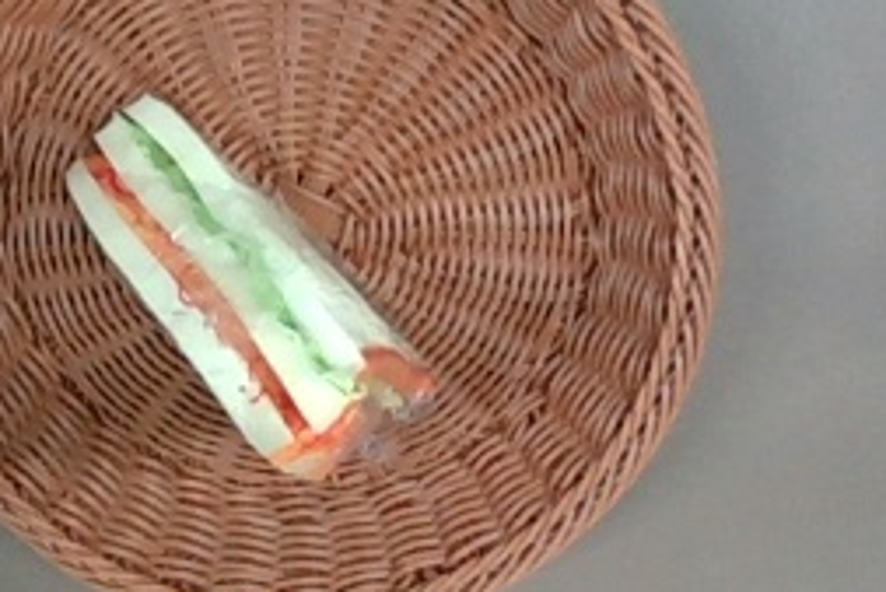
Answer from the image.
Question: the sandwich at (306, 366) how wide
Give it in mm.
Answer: Looks like 53 mm.

